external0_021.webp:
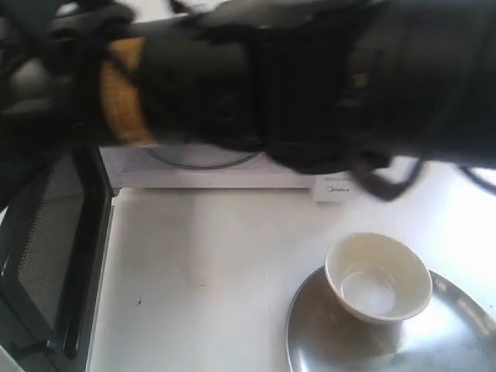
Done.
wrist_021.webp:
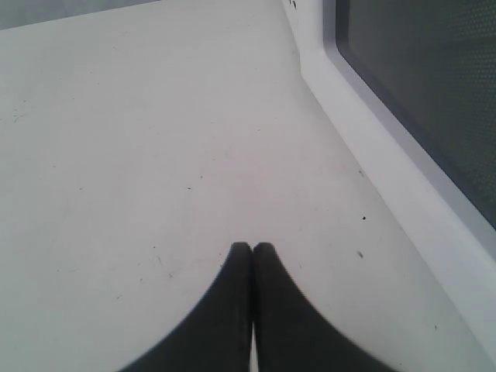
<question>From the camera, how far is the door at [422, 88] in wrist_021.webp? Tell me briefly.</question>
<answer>230 mm from the camera.</answer>
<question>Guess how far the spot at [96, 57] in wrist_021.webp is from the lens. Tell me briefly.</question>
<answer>It's roughly 529 mm from the lens.</answer>
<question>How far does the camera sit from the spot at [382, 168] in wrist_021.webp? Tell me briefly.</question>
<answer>Maybe 270 mm.</answer>
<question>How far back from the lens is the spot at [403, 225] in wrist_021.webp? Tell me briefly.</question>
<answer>Around 254 mm.</answer>
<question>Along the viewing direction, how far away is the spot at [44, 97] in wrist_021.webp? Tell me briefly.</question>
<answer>Maybe 469 mm.</answer>
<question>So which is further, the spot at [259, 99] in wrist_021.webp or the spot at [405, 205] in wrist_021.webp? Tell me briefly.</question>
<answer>The spot at [259, 99] in wrist_021.webp is farther.</answer>
